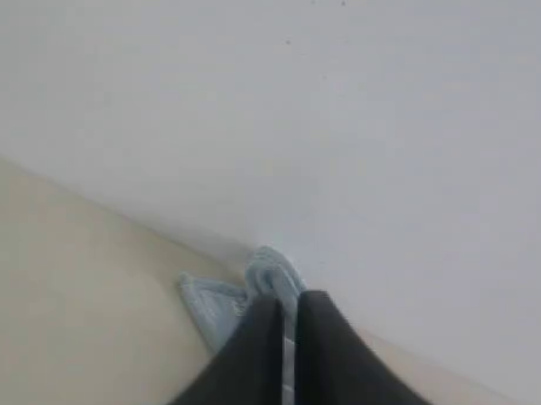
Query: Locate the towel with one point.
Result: (x=215, y=301)
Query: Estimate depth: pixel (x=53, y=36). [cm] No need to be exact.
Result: About 62 centimeters
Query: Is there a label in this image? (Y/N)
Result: N
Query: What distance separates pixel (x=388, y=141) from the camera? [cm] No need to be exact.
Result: About 72 centimeters
